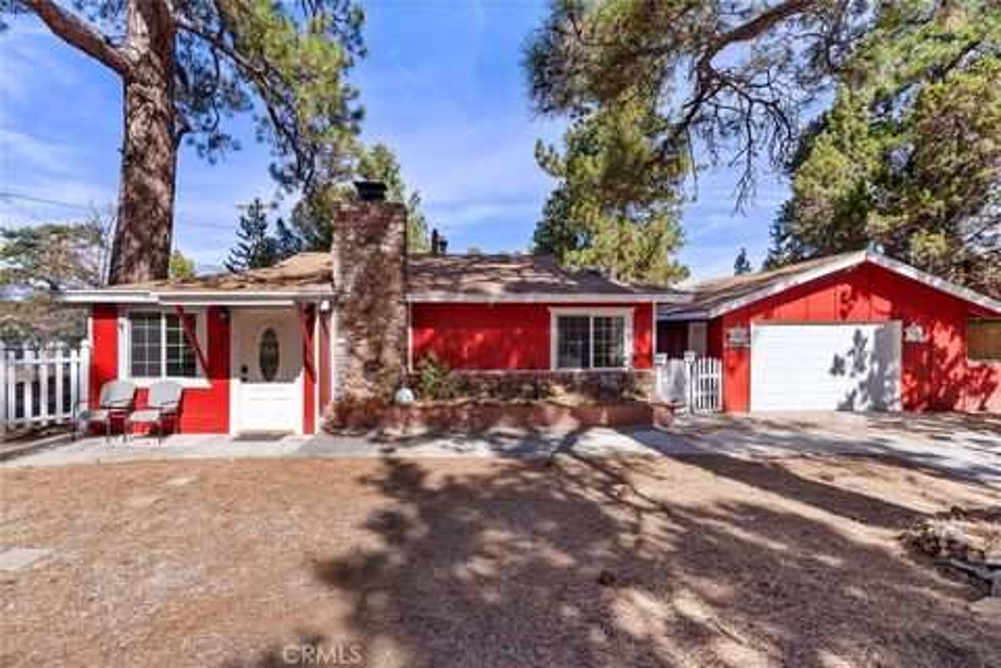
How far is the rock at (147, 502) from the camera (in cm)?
513.3
